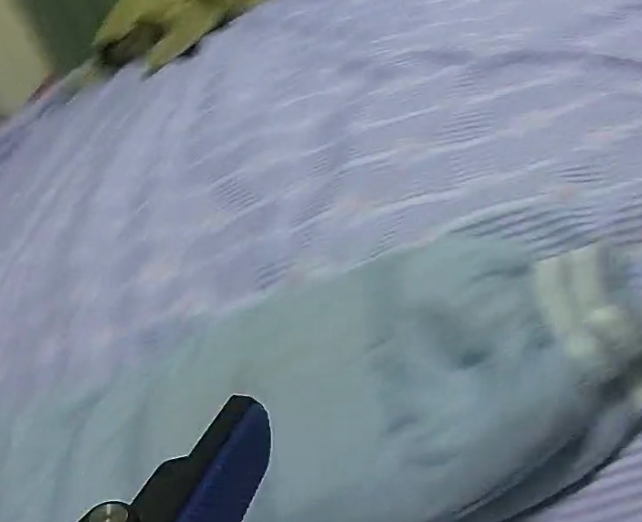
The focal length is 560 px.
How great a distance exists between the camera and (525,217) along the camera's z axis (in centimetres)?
31.1

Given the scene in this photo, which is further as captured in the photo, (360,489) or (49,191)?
(49,191)

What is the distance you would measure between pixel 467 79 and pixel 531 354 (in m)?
0.310

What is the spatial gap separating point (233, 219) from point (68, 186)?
376 millimetres

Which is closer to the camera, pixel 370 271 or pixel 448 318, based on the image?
pixel 448 318

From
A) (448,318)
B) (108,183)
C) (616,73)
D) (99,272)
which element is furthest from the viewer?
(108,183)

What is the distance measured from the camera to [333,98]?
1.721 ft

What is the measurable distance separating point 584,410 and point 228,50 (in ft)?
2.416

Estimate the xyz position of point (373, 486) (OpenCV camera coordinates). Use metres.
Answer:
(0.017, 0.084, 0.199)

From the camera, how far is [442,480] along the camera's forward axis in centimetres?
19.5

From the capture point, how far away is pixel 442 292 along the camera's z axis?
0.771ft

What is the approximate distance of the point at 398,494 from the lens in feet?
0.645

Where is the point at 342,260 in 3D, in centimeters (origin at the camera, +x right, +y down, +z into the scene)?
(1.3, -0.1, 35.8)

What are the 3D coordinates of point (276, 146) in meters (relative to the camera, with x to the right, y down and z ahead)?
(-0.042, -0.101, 0.503)

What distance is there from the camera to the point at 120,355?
1.313 feet

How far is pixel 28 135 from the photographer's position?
1.209 meters

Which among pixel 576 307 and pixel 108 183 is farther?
pixel 108 183

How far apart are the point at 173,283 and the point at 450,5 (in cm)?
44.5

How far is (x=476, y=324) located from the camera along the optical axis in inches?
8.69

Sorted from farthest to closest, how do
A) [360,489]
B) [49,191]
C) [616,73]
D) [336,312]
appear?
[49,191] > [616,73] > [336,312] > [360,489]

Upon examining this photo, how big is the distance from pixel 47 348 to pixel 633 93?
52.1 cm

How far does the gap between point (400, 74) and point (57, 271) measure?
1.285ft

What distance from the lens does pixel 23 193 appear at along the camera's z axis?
855 mm
